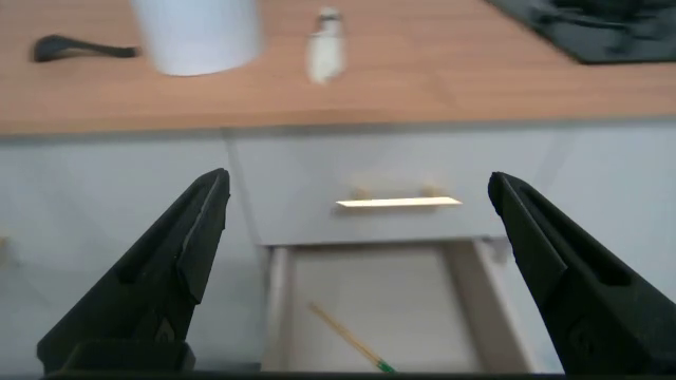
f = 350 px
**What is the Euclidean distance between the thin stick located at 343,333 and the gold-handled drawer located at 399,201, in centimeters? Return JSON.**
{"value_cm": 27.9}

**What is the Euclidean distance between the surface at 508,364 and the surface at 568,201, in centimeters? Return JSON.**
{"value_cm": 24.6}

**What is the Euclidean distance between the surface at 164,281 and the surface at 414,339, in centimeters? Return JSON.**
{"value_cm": 56.8}

